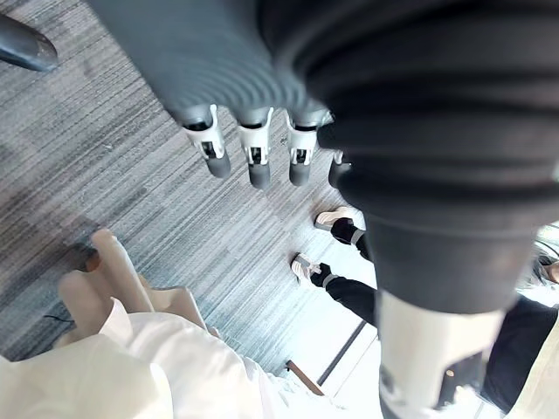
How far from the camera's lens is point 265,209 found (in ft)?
2.96

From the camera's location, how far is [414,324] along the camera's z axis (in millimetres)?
78

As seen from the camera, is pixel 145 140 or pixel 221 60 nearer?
pixel 221 60

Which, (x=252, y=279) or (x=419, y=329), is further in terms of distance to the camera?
(x=252, y=279)

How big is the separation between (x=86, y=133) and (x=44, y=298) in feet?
1.18

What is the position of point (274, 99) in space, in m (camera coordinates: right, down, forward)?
(-0.004, -0.040, 0.089)

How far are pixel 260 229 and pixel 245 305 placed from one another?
1.067 ft

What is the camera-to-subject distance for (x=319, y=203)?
1.10 meters

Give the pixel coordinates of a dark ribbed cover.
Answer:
(418, 132)

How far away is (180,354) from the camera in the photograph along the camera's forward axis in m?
0.34

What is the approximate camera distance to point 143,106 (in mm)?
546

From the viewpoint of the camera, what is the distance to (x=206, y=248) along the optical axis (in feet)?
2.61

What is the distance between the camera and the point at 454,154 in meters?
0.05

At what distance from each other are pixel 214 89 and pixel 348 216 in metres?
1.09

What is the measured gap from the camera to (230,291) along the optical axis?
931mm

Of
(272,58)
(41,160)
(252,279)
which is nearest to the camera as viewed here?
(272,58)

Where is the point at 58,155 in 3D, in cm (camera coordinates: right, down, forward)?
(-42.5, -11.8, 48.7)

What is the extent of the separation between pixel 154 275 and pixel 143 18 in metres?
0.76
